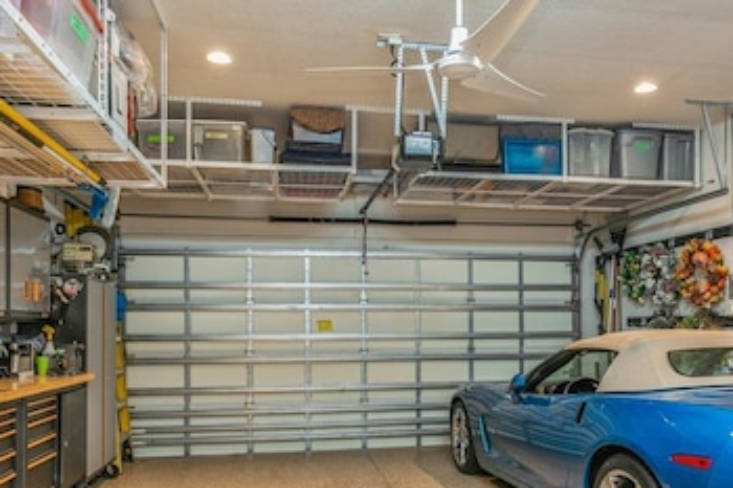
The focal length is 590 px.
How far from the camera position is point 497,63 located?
404 cm

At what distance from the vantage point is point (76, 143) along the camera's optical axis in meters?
3.28

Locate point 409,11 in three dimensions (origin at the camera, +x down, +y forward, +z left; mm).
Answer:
(-1266, 3397, -255)

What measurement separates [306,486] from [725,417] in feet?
11.2

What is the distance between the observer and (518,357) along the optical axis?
21.8 feet

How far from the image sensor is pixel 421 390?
21.2 feet

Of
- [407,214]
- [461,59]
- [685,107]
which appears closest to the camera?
[461,59]

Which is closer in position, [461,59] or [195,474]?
[461,59]

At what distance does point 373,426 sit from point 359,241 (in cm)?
205

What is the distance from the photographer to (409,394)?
6418 millimetres

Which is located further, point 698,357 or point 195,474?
point 195,474

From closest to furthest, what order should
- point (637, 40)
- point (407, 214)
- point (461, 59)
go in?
point (461, 59), point (637, 40), point (407, 214)

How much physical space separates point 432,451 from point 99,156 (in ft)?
14.0

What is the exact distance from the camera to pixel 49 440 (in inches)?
150

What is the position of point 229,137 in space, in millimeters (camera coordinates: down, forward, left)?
(-786, 4677, 1024)

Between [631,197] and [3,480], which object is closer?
[3,480]

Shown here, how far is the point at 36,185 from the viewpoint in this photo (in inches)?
169

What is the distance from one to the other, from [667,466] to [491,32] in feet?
6.64

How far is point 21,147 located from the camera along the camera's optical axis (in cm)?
315

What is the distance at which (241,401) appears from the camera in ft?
20.2

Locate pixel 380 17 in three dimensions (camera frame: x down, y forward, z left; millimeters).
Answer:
(-1258, 3481, -95)

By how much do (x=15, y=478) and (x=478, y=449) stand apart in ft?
10.3

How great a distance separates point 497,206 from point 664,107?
1855 mm
